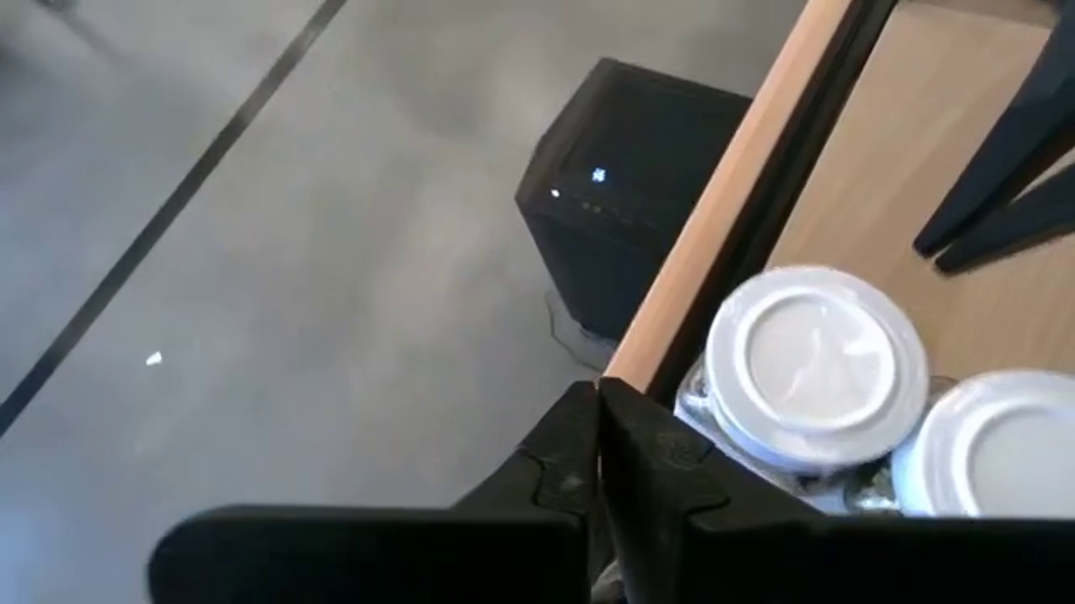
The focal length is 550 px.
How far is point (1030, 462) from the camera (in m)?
0.100
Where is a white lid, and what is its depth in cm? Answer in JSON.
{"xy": [815, 353], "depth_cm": 11.4}
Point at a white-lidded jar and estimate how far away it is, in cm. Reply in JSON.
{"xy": [983, 467], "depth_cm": 10.2}
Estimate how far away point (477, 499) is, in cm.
6.1
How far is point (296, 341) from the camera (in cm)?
125.2
